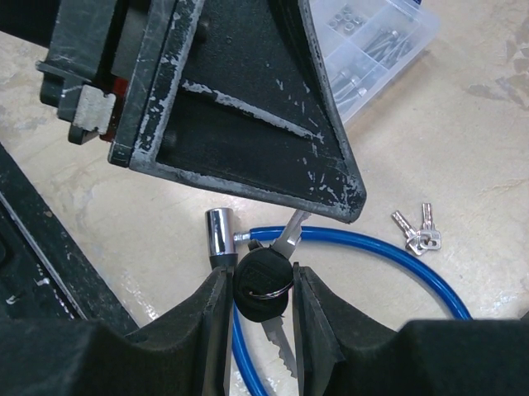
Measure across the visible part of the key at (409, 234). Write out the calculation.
Physical span: about 3.9 cm
Opposite edges: (399, 212), (419, 255)
Span in the image = sqrt((419 - 399)^2 + (255 - 212)^2) = 47 px
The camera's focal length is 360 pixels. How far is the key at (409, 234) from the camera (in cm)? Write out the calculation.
Distance = focal length * physical span / span in the image = 360 * 3.9 / 47 = 29.9 cm
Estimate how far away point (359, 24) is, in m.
0.322
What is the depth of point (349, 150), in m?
0.121
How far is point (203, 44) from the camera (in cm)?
9.7
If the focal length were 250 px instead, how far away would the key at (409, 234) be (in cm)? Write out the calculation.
Distance = focal length * physical span / span in the image = 250 * 3.9 / 47 = 20.7 cm
